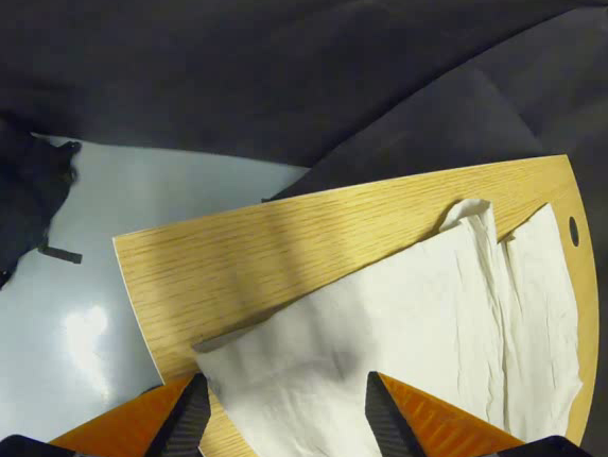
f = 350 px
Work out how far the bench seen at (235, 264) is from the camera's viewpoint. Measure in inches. 6.5 in, roughly.
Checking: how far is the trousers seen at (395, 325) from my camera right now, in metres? About 0.201 m.
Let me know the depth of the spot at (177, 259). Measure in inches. 6.0 in, roughly.
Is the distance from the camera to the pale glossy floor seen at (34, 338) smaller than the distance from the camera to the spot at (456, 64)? nope
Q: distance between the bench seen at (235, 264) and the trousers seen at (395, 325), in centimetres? Somewhere around 11.1 cm.
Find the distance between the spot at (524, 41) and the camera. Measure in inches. Somewhere near 15.9 in.
